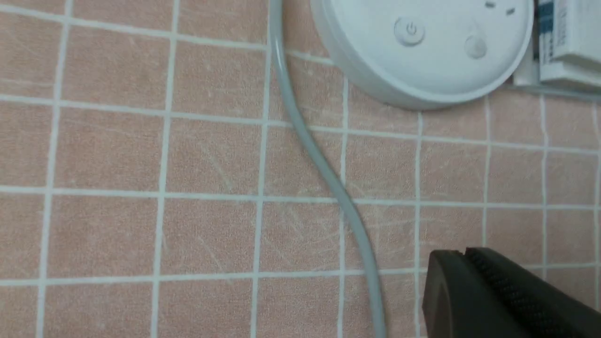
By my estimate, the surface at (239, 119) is 23.5 cm from the camera.
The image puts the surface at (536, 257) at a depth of 29.6 cm.
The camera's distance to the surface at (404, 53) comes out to 24.3 cm.
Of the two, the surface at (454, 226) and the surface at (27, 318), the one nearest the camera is the surface at (27, 318).
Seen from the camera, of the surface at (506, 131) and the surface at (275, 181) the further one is the surface at (506, 131).
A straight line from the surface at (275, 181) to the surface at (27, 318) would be 13.5 cm long.
